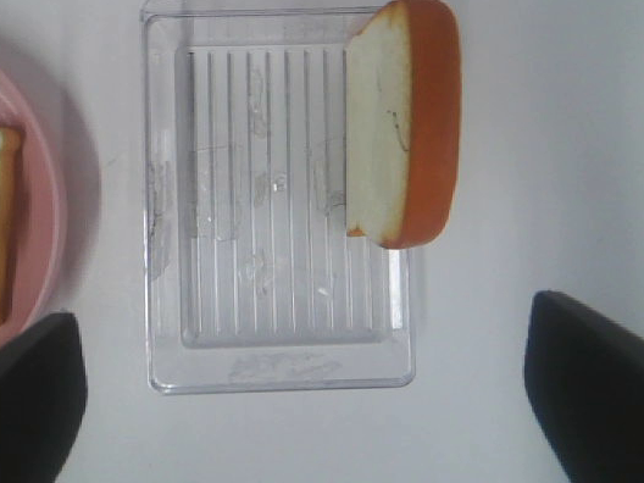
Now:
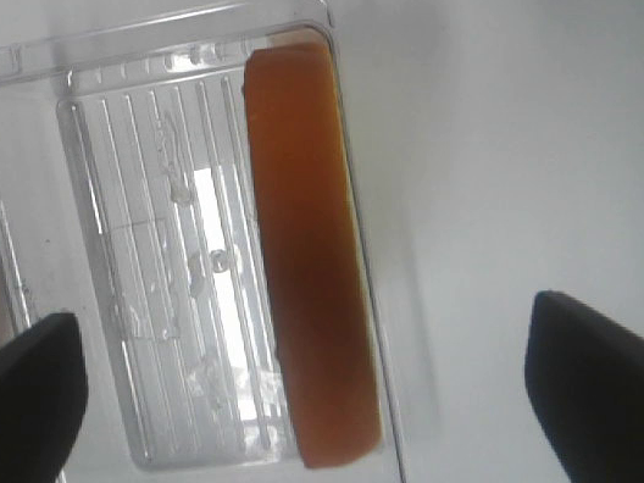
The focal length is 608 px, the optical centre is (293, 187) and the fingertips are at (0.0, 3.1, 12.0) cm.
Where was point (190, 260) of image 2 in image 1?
[257, 179]
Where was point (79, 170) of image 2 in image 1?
[183, 102]
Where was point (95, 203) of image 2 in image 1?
[190, 128]
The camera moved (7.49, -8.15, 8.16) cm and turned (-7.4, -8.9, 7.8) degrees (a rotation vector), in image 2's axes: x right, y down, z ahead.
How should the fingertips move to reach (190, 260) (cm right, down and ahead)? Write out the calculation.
Match in image 1: (257, 179)
Lens distortion: small
Corrected for the turn = (257, 179) rotated by (7.4, 8.9, -7.8) degrees = (345, 98)
Shift in y = 98 - 260 = -162 px
Pixels from centre = 98 - 187 = -89 px
Depth = (focal length * move down - pixels from centre * move ahead) / shift = (608 * (-8.15) - (-89) * 8.16) / (-162) = (-4955.2 - (-726.24)) / (-162) = -4228.96 / (-162) = 26.1 cm
Right of the camera = (x - centre x) * depth / focal length = (190 - 293) * 26.1 / 608 = -4.4 cm
Down from the camera = (y - centre y) * depth / focal length = (260 - 187) * 26.1 / 608 = 3.1 cm
Offset = (right, down, depth) - fingertips = (-4.4, 3.1, 26.1) - (0.0, 3.1, 12.0) = (-4.4, 0.0, 14.1) cm
Would closing now pinch that exact spot? no
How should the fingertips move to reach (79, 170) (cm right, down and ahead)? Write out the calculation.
Match in image 1: (183, 102)
Lens distortion: small
Corrected for the turn = (183, 102) rotated by (7.4, 8.9, -7.8) degrees = (261, 32)
Shift in x = 261 - 79 = 182 px
Pixels from centre = 261 - 293 = -32 px
Depth = (focal length * move right - pixels from centre * move ahead) / shift = (608 * 7.49 - (-32) * 8.16) / 182 = (4553.92 - (-261.12)) / 182 = 4815.04 / 182 = 26.5 cm
Right of the camera = (x - centre x) * depth / focal length = (79 - 293) * 26.5 / 608 = -9.3 cm
Down from the camera = (y - centre y) * depth / focal length = (170 - 187) * 26.5 / 608 = -0.7 cm
Offset = (right, down, depth) - fingertips = (-9.3, -0.7, 26.5) - (0.0, 3.1, 12.0) = (-9.3, -3.8, 14.5) cm
Would closing now pinch that exact spot? no
